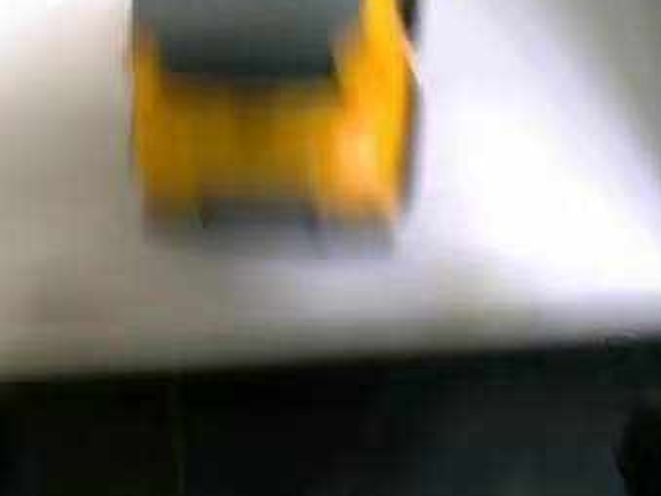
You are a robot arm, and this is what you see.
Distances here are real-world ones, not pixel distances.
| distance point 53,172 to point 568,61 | 13.6 centimeters |
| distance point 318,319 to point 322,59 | 6.5 centimeters |
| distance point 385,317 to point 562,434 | 4.8 centimeters |
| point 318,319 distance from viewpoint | 14.7 centimeters |
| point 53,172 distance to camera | 15.9 centimeters |
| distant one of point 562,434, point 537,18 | point 537,18 |
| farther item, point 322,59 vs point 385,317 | point 385,317 |
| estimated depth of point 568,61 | 16.6 centimeters |
